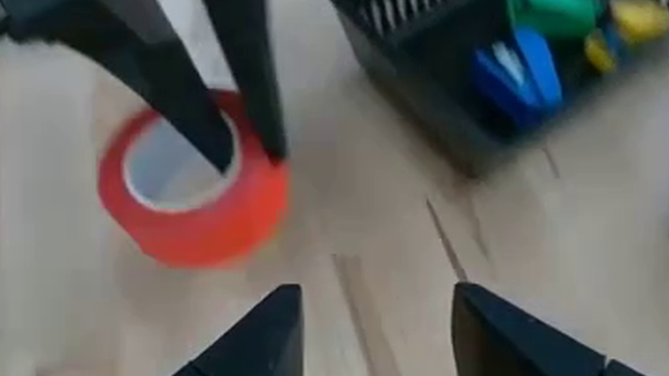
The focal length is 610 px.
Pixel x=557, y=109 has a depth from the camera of 22.0 cm.
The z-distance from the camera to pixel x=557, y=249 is 23.8 cm.
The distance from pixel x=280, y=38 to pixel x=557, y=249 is 16.1 cm.
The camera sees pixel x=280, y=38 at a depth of 30.1 cm.
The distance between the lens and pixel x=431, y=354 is 22.2 cm.
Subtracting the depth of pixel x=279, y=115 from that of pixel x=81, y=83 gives 10.1 cm.
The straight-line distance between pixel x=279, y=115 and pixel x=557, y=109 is 10.0 cm.
